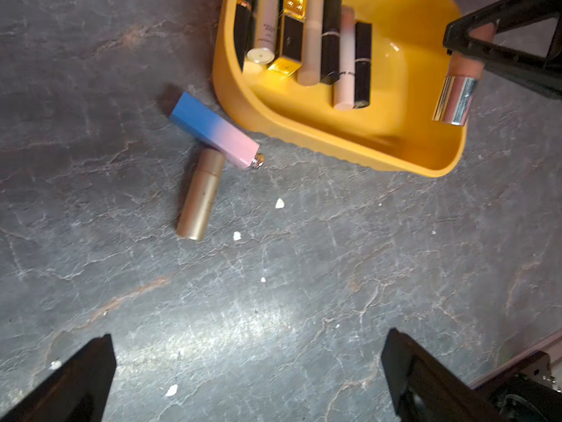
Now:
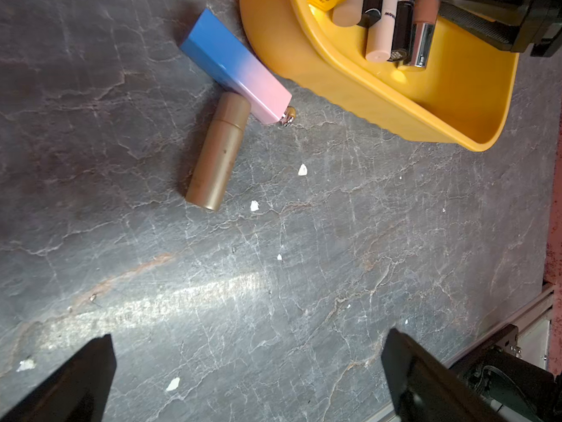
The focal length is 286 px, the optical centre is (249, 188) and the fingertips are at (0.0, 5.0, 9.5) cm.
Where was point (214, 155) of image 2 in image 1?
[195, 197]
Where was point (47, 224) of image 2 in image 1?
[73, 256]
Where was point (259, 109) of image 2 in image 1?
[232, 158]
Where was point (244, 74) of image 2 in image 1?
[216, 134]
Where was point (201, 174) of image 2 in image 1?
[186, 212]
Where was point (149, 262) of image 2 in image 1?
[149, 284]
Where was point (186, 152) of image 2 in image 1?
[177, 196]
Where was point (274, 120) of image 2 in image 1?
[246, 165]
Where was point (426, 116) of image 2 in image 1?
[371, 153]
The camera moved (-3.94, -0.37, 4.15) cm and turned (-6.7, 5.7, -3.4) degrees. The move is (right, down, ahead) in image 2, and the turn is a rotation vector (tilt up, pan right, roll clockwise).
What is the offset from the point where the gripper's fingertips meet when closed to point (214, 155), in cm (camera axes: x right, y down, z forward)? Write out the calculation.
In image 1: (195, 197)
Lens distortion: small
With the camera's turn undone = (195, 197) rotated by (6.7, -5.7, 3.4) degrees = (165, 159)
Parallax in x = 165 - 214 = -49 px
Pixels from centre = 165 - 249 = -84 px
Depth = (focal length · move right - pixels from centre · move ahead) / parallax = (286 · (-3.94) - (-84) · 4.15) / (-49) = (-1126.84 - (-348.6)) / (-49) = -778.24 / (-49) = 15.9 cm
Right of the camera = (x - centre x) · depth / focal length = (214 - 249) · 15.9 / 286 = -1.9 cm
Down from the camera = (y - centre y) · depth / focal length = (155 - 188) · 15.9 / 286 = -1.8 cm
From the fingertips = (right, down, depth) - fingertips = (-1.9, -1.8, 15.9) - (0.0, 5.0, 9.5) = (-1.9, -6.8, 6.4) cm
Between the fingers? no
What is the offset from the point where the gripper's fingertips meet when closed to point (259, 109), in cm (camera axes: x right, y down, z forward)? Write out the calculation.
In image 1: (232, 158)
Lens distortion: small
With the camera's turn undone = (232, 158) rotated by (6.7, -5.7, 3.4) degrees = (205, 121)
Parallax in x = 205 - 259 = -54 px
Pixels from centre = 205 - 249 = -44 px
Depth = (focal length · move right - pixels from centre · move ahead) / parallax = (286 · (-3.94) - (-44) · 4.15) / (-54) = (-1126.84 - (-182.6)) / (-54) = -944.24 / (-54) = 17.5 cm
Right of the camera ≈ 0.6 cm
Down from the camera ≈ -4.5 cm
From the fingertips = (right, down, depth) - fingertips = (0.6, -4.5, 17.5) - (0.0, 5.0, 9.5) = (0.6, -9.5, 8.0) cm
Between the fingers? no
